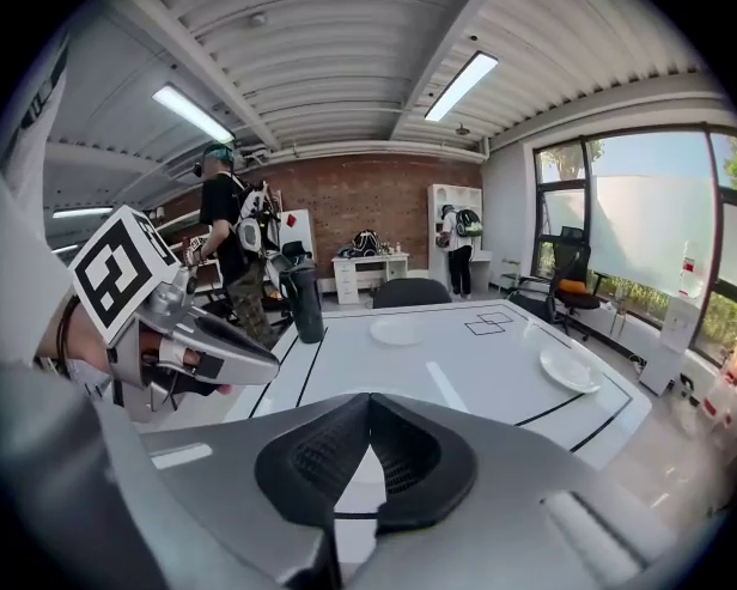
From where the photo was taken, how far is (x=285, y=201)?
9.129ft

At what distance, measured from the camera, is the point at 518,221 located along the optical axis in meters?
2.334

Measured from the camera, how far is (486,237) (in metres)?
3.110

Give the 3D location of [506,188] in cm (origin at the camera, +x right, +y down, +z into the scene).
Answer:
(236.0, -186.2, 241.7)

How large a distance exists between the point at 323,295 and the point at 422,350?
3165mm

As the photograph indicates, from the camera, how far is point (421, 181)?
9.596 ft

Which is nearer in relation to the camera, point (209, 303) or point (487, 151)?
point (209, 303)

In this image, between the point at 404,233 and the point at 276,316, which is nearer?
the point at 276,316

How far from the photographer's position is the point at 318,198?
284.4 centimetres

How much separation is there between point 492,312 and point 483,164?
392.8 centimetres

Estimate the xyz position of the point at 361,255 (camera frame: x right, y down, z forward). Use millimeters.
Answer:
(-101, -601, 2722)

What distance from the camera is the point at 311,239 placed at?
8.302ft

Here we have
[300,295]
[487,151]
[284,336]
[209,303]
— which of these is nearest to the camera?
[300,295]

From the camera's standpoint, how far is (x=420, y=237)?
3237 mm

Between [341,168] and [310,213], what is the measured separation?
0.967 m

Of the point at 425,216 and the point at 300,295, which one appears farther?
the point at 425,216

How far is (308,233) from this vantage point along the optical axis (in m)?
2.454

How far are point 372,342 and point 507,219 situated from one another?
3.492 meters

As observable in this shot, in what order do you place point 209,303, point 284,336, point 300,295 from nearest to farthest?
point 300,295, point 284,336, point 209,303

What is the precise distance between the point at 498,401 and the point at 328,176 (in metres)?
3.461

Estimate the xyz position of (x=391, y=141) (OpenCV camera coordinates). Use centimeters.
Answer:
(35.0, -237.7, 233.1)

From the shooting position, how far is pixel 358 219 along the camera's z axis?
303.1 cm

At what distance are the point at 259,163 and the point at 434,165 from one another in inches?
120.73
